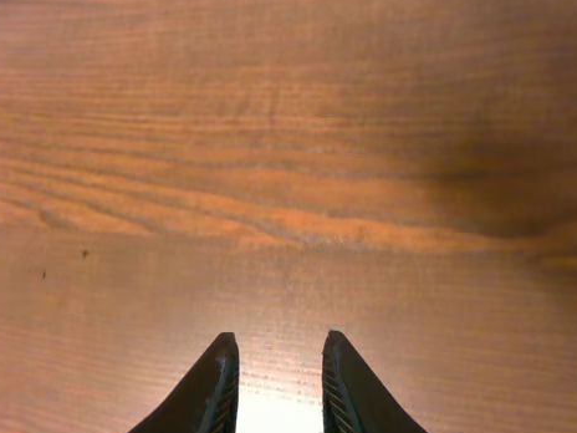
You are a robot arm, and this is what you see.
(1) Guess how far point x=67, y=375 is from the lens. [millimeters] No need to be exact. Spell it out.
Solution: Two hundred seventy-nine millimetres
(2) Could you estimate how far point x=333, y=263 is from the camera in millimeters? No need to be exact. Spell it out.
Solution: Two hundred fifty-two millimetres
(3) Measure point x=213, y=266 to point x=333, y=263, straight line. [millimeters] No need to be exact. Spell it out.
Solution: Eighty millimetres
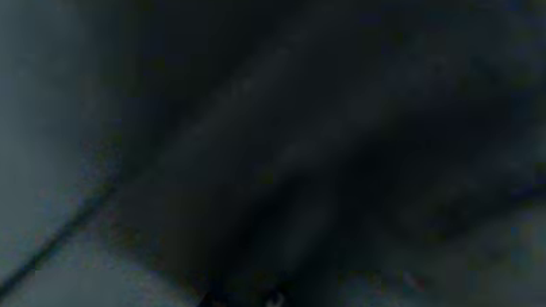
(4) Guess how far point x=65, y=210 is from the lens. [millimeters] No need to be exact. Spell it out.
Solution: Ninety-eight millimetres
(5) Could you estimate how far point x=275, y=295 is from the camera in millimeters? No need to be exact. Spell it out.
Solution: Ninety-one millimetres
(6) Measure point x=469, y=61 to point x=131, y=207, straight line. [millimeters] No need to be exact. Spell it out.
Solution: Seventy-two millimetres
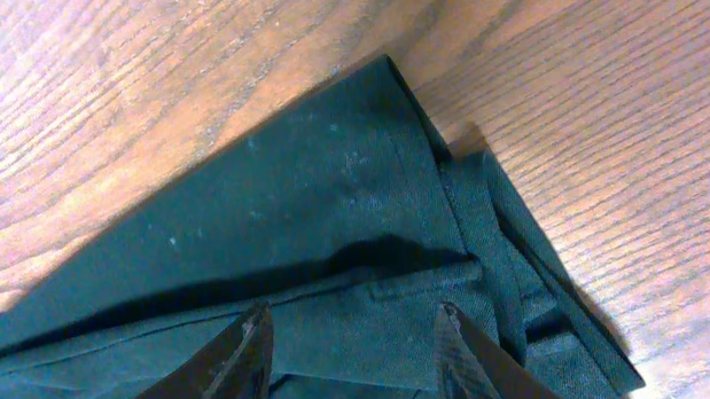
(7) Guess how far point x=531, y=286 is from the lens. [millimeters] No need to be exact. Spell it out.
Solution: One hundred fifty-seven millimetres
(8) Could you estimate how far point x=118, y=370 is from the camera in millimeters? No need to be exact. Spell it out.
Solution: Two hundred nineteen millimetres
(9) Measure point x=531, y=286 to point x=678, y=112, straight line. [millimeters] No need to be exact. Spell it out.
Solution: Eighty-nine millimetres
